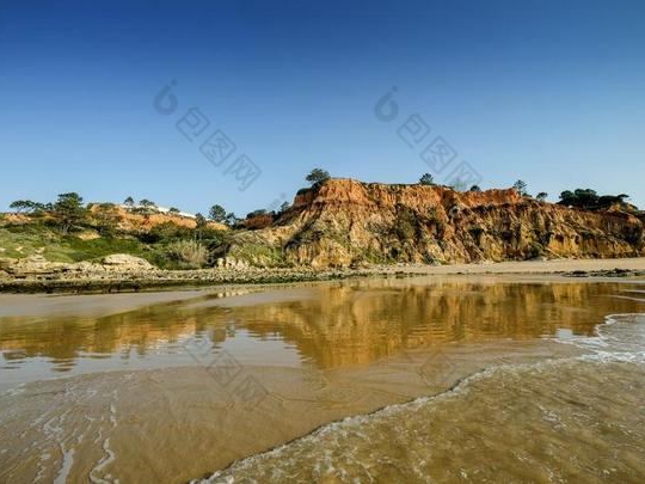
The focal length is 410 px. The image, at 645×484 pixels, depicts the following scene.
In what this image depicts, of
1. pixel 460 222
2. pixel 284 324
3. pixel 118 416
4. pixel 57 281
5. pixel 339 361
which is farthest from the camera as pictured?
pixel 460 222

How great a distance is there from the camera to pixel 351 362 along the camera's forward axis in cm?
806

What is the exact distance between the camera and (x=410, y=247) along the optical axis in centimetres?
6400

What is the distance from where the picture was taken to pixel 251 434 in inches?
191

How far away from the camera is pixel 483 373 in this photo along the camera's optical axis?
7.19m

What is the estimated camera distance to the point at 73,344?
10.1 meters

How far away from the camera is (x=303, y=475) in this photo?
394 centimetres

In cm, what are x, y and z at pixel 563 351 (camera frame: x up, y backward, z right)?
(-230, -863, 504)

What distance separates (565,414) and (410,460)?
2.55 meters

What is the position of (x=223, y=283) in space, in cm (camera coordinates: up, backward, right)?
(-341, -3291, -804)

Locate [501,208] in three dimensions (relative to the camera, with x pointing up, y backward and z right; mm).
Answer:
(5824, -71643, 31135)

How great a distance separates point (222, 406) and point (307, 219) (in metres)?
61.6

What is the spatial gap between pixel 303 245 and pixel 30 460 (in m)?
54.1

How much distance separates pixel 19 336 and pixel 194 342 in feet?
17.7

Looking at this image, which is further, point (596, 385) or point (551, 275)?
point (551, 275)

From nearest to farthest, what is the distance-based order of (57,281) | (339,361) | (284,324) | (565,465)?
(565,465) < (339,361) < (284,324) < (57,281)

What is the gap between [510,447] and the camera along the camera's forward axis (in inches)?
175

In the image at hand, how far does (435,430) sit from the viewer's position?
15.9ft

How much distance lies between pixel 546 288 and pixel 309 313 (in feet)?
54.8

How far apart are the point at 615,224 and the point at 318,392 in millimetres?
82610

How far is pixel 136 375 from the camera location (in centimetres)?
742

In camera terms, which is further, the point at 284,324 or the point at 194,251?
the point at 194,251

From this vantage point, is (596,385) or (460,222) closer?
(596,385)
